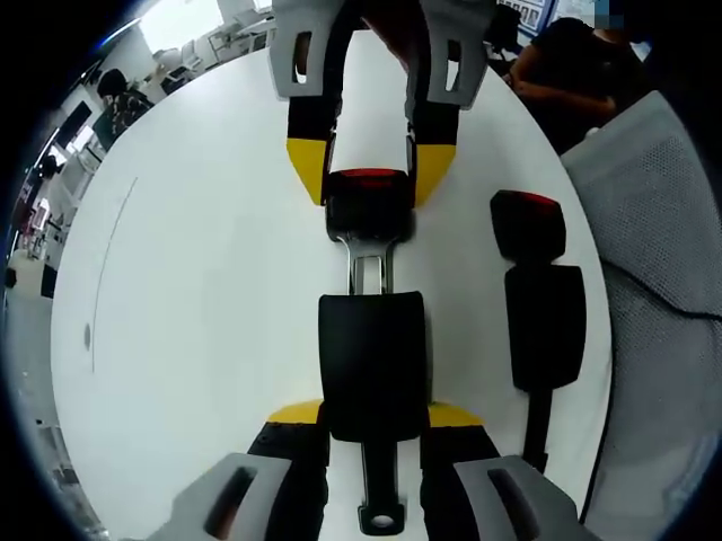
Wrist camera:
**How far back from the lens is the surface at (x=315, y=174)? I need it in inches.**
About 4.5 in.

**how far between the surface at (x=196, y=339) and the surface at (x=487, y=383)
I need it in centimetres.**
19.2 cm or so.

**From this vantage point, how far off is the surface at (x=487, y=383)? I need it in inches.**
It's roughly 4.8 in from the lens.

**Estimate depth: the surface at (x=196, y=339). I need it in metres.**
That's 0.132 m.

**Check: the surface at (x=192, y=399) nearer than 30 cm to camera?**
yes

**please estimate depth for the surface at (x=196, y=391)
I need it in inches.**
Around 4.8 in.

